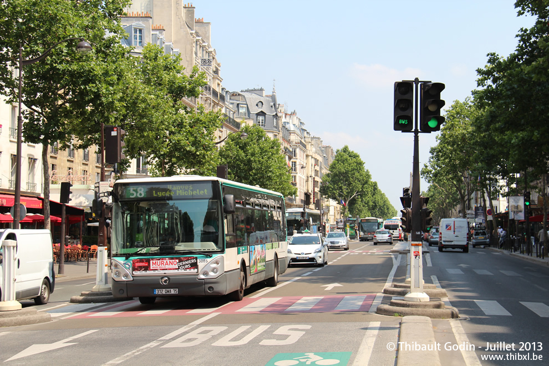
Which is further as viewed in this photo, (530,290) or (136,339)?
(530,290)

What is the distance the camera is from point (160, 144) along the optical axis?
38.6 m

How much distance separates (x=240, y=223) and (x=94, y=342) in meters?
6.44

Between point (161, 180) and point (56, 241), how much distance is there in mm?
29707

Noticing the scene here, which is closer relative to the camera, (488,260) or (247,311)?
(247,311)

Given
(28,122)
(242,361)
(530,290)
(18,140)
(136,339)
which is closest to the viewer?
(242,361)

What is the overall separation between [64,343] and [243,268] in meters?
6.56

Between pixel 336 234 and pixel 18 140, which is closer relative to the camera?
pixel 18 140

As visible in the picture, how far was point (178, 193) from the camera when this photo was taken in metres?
14.1

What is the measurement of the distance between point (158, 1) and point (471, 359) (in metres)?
68.5

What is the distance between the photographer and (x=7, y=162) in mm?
40312

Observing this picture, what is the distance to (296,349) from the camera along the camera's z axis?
28.6 ft

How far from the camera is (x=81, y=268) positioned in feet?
108

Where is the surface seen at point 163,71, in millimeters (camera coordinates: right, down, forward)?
(-6784, -6784, 41000)

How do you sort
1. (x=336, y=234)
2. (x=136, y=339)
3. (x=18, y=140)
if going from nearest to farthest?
(x=136, y=339)
(x=18, y=140)
(x=336, y=234)

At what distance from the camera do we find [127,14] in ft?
109

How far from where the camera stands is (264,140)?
73188 mm

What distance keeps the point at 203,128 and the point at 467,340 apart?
3453 centimetres

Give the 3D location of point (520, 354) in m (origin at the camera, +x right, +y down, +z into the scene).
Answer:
(3.08, 2.14, 8.39)

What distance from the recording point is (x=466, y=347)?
29.0 ft

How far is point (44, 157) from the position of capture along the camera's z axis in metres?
27.8

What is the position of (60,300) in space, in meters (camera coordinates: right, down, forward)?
(-5.62, 3.07, 17.61)

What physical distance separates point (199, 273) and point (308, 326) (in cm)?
362
